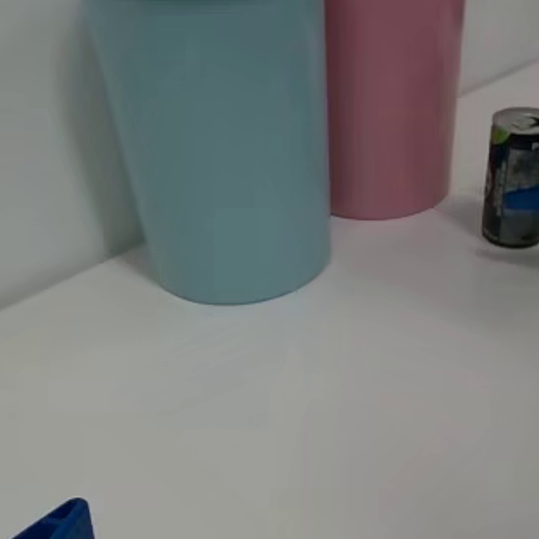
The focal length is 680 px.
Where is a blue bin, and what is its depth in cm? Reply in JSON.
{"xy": [217, 90], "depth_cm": 38.7}
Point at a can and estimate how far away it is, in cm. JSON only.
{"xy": [519, 148], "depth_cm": 50.8}
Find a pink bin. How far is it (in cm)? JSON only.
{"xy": [393, 6], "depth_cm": 48.3}
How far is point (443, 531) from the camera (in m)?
0.34
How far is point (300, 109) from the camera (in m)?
0.43
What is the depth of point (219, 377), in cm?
42.5
